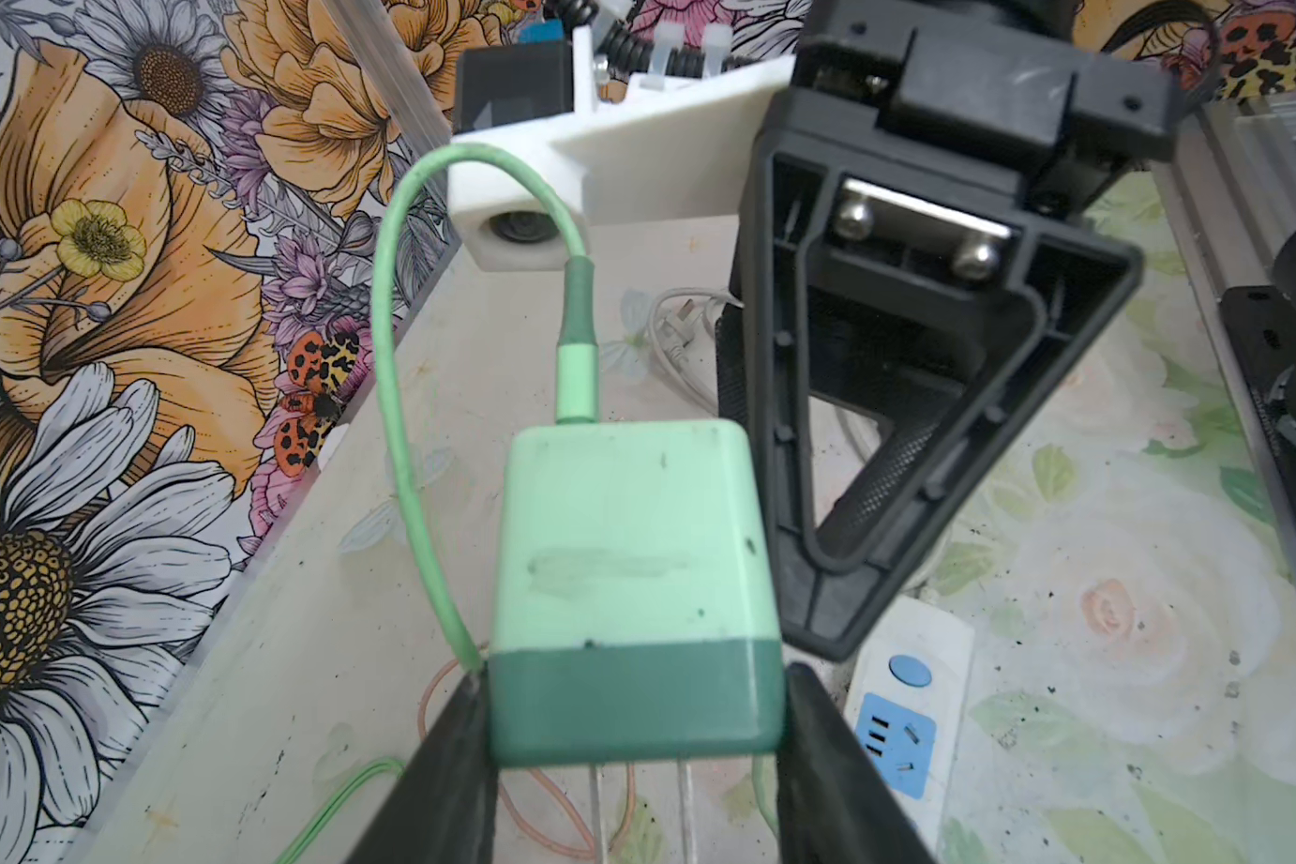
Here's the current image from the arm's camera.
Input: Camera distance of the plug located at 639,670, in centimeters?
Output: ~8.4 cm.
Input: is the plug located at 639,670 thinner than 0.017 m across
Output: No.
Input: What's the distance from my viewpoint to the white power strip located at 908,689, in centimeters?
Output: ~31.7 cm.
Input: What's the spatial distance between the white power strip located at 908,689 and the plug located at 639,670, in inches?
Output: ~11.7 in.
